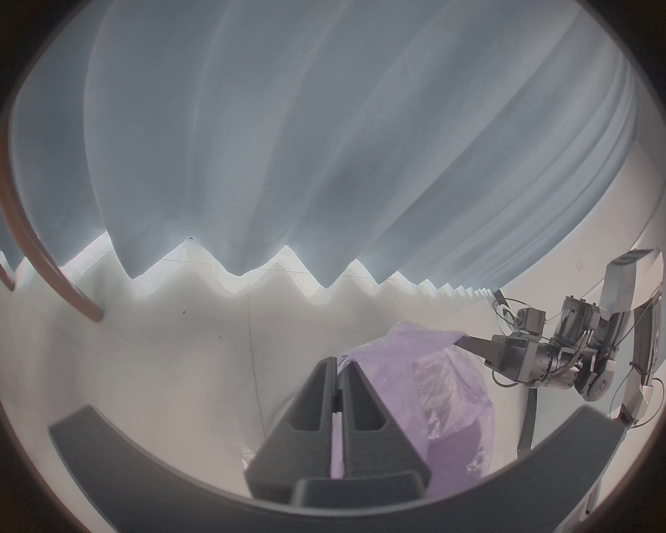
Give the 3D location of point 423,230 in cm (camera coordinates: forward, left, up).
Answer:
(39.9, -21.9, 8.9)

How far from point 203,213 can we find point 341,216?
0.232 meters

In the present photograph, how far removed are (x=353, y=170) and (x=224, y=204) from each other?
200 millimetres

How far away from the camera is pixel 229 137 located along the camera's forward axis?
6.02 inches

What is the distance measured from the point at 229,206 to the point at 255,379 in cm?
27.0

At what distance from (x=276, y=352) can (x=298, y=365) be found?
0.047 m

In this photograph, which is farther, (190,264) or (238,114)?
(190,264)

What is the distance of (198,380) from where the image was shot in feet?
0.684

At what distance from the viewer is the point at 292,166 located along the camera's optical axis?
0.195 meters

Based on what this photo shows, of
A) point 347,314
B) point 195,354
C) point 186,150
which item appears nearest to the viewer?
point 186,150

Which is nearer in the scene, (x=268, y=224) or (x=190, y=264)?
(x=268, y=224)

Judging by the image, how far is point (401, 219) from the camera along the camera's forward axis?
1.355ft

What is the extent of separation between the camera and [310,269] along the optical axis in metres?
0.400

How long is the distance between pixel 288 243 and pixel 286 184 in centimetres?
19.0

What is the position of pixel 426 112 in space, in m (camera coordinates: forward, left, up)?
(0.179, -0.129, 0.213)

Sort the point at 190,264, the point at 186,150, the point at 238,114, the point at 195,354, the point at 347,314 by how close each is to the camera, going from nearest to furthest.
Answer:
the point at 238,114, the point at 186,150, the point at 195,354, the point at 190,264, the point at 347,314

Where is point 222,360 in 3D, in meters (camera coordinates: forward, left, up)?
(0.247, 0.181, -0.153)

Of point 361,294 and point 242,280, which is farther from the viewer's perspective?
point 361,294

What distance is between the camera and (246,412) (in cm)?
21.7

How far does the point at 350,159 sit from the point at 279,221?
14.9cm

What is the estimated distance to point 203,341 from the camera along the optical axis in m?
0.247

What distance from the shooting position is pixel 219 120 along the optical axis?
14.5 cm

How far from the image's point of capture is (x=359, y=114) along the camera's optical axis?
0.673 feet
